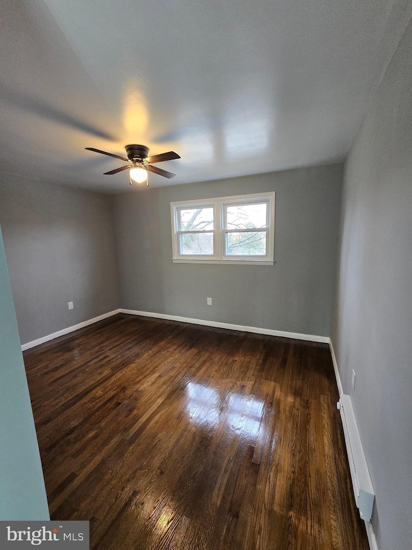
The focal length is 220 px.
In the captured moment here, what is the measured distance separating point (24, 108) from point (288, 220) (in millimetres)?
2905

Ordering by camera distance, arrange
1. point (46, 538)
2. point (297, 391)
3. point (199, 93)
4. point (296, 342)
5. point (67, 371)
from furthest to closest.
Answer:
point (296, 342) → point (67, 371) → point (297, 391) → point (199, 93) → point (46, 538)

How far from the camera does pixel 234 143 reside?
211cm

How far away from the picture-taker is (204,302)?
380 centimetres

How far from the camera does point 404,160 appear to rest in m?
0.94

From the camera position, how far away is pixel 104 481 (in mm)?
1365

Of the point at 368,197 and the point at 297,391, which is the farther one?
the point at 297,391

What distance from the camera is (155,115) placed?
5.32 ft

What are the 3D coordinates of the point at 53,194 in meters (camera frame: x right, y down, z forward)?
(-2.38, -1.26, 3.41)

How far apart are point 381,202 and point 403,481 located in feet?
4.16

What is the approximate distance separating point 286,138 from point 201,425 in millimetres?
2636

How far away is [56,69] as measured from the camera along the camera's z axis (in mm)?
1167

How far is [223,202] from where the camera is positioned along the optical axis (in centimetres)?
342

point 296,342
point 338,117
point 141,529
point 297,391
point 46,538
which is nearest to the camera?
point 46,538

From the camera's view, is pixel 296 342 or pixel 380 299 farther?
pixel 296 342

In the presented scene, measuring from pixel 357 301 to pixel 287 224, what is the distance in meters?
1.71

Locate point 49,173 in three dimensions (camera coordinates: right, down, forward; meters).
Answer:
(-2.09, -1.36, 2.92)

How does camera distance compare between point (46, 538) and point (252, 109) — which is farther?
point (252, 109)

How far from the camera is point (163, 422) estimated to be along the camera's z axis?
1.81 meters

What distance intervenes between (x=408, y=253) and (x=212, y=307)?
3021 mm

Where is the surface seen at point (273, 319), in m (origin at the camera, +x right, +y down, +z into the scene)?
(1.03, 0.68, 3.33)

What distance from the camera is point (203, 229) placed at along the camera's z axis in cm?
367

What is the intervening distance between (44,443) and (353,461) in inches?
83.9
